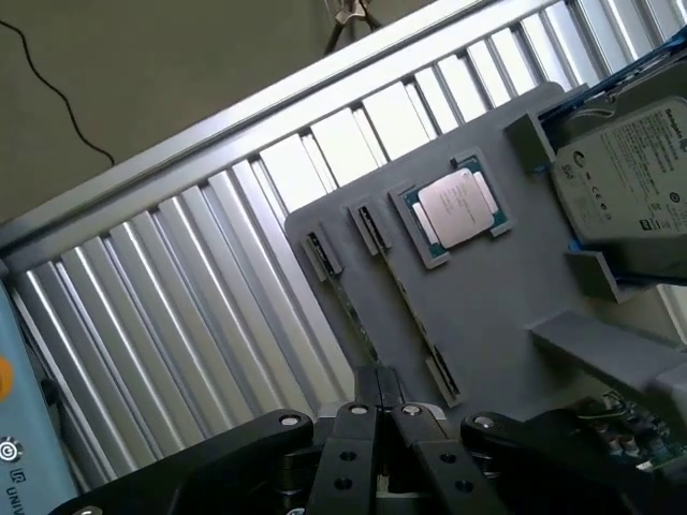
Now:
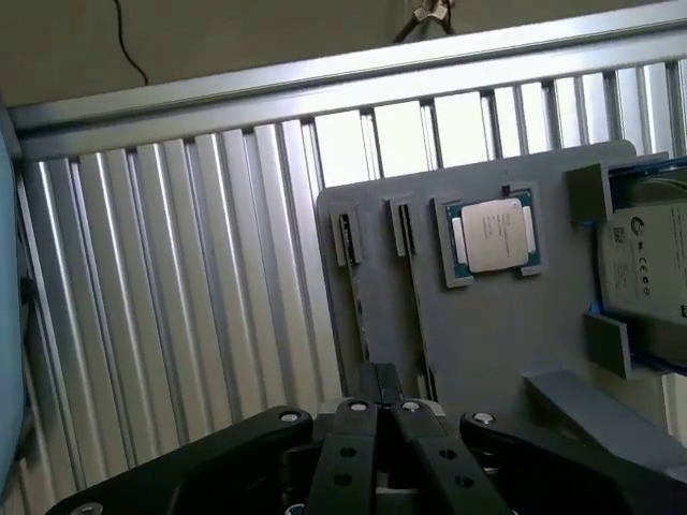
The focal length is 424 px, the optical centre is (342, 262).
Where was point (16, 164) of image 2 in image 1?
[6, 281]
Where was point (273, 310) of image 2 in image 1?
[277, 340]
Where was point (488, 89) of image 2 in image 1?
[409, 76]
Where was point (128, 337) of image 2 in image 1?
[154, 405]
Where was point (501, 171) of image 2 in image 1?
[444, 147]
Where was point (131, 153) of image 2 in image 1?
[106, 238]
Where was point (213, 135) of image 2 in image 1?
[173, 198]
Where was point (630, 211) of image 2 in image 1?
[570, 147]
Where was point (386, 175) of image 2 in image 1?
[341, 184]
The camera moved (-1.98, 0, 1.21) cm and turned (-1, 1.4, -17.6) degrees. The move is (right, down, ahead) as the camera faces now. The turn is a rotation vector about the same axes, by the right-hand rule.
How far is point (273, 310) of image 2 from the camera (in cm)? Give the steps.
In image 1: (277, 340)
Lens distortion: small
With the camera's turn undone = (277, 340) rotated by (1, -1.4, 17.6) degrees = (247, 308)
Parallax in x = 247 - 273 = -26 px
Pixels from centre = 247 - 342 = -95 px
Depth = (focal length * move right - pixels from centre * move ahead) / parallax = (424 * (-1.98) - (-95) * 1.21) / (-26) = (-839.52 - (-114.95)) / (-26) = -724.57 / (-26) = 27.9 cm
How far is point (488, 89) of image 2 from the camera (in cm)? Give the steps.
In image 1: (409, 76)
Lens distortion: small
With the camera's turn undone = (409, 76) rotated by (1, -1.4, 17.6) degrees = (453, 96)
Parallax in x = 453 - 488 = -35 px
Pixels from centre = 453 - 342 = 111 px
Depth = (focal length * move right - pixels from centre * move ahead) / parallax = (424 * (-1.98) - 111 * 1.21) / (-35) = (-839.52 - 134.31) / (-35) = -973.83 / (-35) = 27.8 cm
